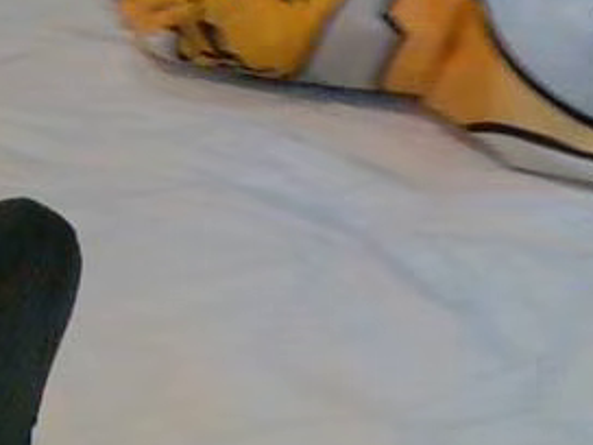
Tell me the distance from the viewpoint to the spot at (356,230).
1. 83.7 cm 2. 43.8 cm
2
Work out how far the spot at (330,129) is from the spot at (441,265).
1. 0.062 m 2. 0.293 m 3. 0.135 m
3
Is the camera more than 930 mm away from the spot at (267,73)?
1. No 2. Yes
1
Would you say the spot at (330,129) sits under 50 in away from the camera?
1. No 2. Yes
2
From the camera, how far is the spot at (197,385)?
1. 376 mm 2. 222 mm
1
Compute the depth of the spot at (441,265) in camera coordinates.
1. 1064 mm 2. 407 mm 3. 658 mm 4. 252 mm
2
